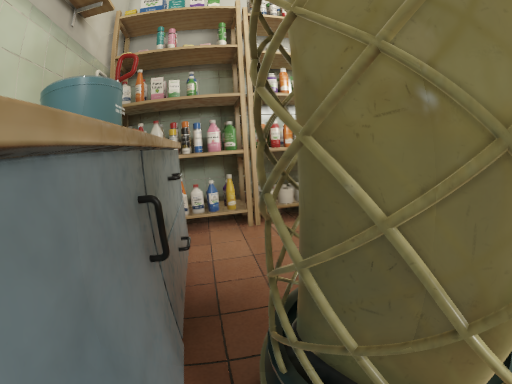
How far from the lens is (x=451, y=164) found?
10.8 centimetres

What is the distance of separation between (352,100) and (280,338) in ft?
0.856

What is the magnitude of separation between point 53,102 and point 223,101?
1.183 meters

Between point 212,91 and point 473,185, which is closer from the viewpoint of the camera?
point 473,185

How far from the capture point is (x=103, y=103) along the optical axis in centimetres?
46.7

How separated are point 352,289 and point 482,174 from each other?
149 millimetres

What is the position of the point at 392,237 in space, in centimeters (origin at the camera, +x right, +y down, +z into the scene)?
(7.5, 2.5, 10.9)

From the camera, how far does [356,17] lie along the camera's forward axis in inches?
5.30

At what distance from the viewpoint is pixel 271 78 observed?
53.86 inches

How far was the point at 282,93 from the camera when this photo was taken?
138.3 centimetres

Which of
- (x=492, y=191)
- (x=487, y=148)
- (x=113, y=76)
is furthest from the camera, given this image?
(x=113, y=76)

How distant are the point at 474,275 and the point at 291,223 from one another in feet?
4.652

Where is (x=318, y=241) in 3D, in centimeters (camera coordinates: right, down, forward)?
(6.3, 5.0, 22.3)

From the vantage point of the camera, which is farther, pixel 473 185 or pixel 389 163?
pixel 389 163

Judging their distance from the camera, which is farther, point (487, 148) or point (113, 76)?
point (113, 76)

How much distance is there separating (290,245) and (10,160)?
8.12 inches

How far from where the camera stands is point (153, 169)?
44.1cm

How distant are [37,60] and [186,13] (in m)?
1.092

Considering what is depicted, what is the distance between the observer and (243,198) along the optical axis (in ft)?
5.649

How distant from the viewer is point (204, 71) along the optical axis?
1534 mm

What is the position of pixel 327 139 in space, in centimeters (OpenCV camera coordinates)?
(6.3, -4.6, 19.2)

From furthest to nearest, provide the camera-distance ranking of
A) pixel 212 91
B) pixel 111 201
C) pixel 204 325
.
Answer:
pixel 212 91 > pixel 204 325 > pixel 111 201

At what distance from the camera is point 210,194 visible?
4.651ft
